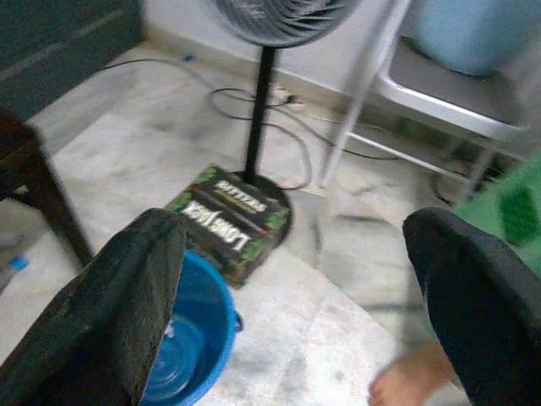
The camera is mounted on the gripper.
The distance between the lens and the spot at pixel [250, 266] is 770 mm.
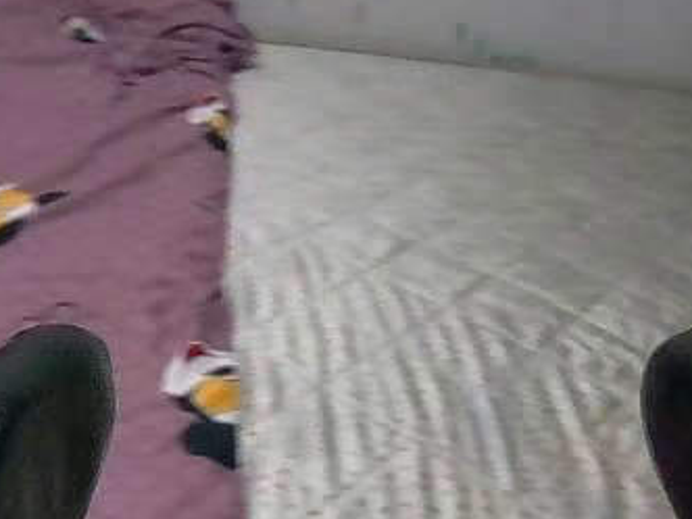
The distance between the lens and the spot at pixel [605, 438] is 686 mm.
